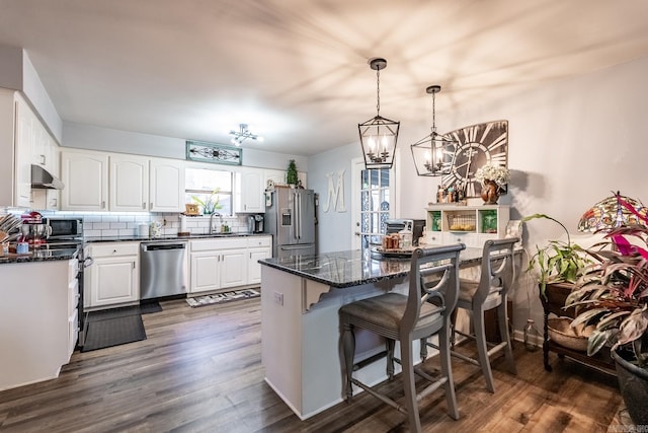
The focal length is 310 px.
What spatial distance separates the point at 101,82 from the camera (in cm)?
278

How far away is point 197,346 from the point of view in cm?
287

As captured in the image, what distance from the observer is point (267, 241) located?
5301mm

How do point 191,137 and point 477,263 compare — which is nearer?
point 477,263

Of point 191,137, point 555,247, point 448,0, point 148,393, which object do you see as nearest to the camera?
point 448,0

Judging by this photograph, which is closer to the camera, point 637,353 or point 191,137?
point 637,353

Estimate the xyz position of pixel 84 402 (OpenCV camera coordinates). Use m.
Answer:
(-1.59, 1.23, 2.03)

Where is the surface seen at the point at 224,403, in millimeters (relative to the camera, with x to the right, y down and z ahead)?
(-653, 1220, 1999)

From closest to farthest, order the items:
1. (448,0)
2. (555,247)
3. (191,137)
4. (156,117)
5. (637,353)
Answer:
1. (637,353)
2. (448,0)
3. (555,247)
4. (156,117)
5. (191,137)

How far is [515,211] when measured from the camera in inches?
120

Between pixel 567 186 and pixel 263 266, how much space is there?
8.88 ft

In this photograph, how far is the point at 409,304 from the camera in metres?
1.56

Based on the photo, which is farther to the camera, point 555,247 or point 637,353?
point 555,247

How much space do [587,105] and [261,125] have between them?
3.37 m

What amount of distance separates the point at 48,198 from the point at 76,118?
1048 millimetres

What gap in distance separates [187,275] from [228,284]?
0.63 m

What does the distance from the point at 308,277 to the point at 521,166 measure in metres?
2.56

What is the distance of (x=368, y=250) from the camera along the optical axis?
268 cm

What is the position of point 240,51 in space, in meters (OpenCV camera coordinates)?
(-0.62, -1.22, 2.25)

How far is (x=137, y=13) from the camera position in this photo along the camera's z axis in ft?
6.04

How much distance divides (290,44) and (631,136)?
2714 millimetres

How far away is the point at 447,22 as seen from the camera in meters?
1.91

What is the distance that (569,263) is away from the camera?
241 centimetres
